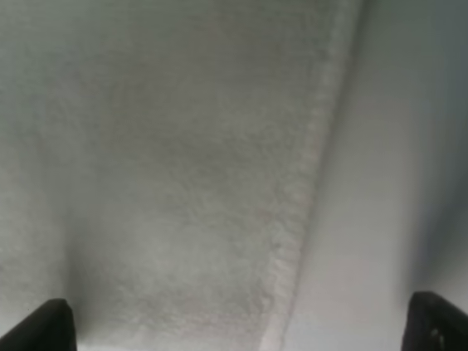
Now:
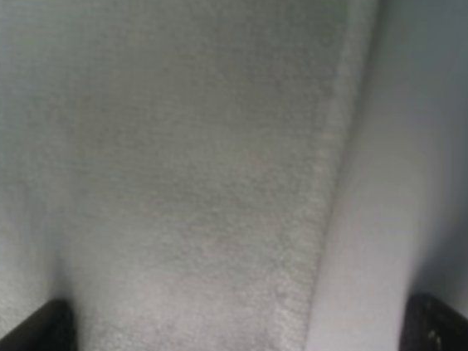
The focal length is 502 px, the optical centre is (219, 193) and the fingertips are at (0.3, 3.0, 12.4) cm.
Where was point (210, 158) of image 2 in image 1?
[211, 114]
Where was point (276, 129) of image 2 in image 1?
[274, 88]
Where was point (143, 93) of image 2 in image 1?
[151, 52]
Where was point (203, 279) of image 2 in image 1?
[201, 229]
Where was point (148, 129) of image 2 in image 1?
[155, 85]
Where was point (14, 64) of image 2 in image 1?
[32, 23]
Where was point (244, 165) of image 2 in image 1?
[243, 122]
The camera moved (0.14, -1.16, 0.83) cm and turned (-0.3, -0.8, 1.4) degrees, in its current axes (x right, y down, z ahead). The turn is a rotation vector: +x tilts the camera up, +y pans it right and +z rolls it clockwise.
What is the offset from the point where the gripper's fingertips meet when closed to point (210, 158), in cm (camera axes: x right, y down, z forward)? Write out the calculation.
Same point in image 1: (211, 114)
Lens distortion: small
Corrected for the turn = (211, 114) rotated by (0.3, 0.8, -1.4) degrees = (216, 111)
Shift in y = 111 - 158 = -47 px
Pixels from centre = 111 - 193 = -82 px
Depth = (focal length · move down - pixels from centre · move ahead) / shift = (502 · (-1.16) - (-82) · 0.83) / (-47) = (-582.32 - (-68.06)) / (-47) = -514.26 / (-47) = 10.9 cm
Right of the camera = (x - centre x) · depth / focal length = (210 - 219) · 10.9 / 502 = -0.2 cm
Down from the camera = (y - centre y) · depth / focal length = (158 - 193) · 10.9 / 502 = -0.8 cm
From the fingertips = (right, down, depth) - fingertips = (-0.2, -0.8, 10.9) - (0.3, 3.0, 12.4) = (-0.5, -3.8, -1.5) cm
If I closed now, would that point be between the fingertips? no
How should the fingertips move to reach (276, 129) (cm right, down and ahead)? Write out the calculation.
Same point in image 1: (274, 88)
Lens distortion: small
Corrected for the turn = (274, 88) rotated by (0.3, 0.8, -1.4) degrees = (279, 84)
Shift in y = 84 - 129 = -45 px
Pixels from centre = 84 - 193 = -109 px
Depth = (focal length · move down - pixels from centre · move ahead) / shift = (502 · (-1.16) - (-109) · 0.83) / (-45) = (-582.32 - (-90.47)) / (-45) = -491.85 / (-45) = 10.9 cm
Right of the camera = (x - centre x) · depth / focal length = (276 - 219) · 10.9 / 502 = 1.2 cm
Down from the camera = (y - centre y) · depth / focal length = (129 - 193) · 10.9 / 502 = -1.4 cm
From the fingertips = (right, down, depth) - fingertips = (1.2, -1.4, 10.9) - (0.3, 3.0, 12.4) = (0.9, -4.4, -1.5) cm
If I closed now, would that point be between the fingertips? no
